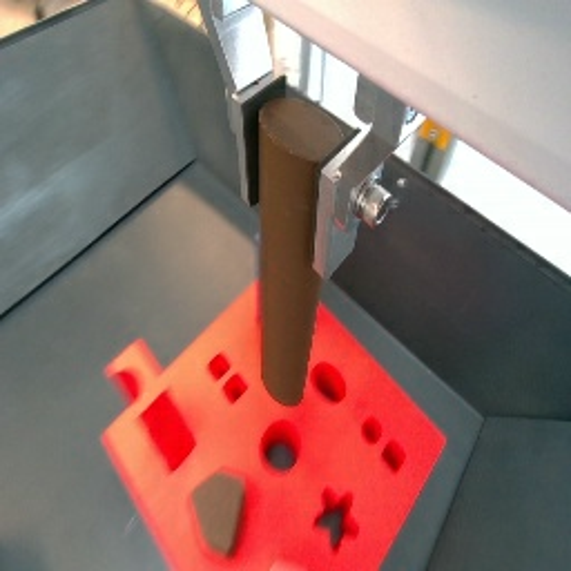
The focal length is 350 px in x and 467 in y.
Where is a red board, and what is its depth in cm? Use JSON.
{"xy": [364, 453], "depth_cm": 32.2}
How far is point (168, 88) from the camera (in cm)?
54.1
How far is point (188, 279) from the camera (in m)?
0.462
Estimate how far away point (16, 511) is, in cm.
33.5
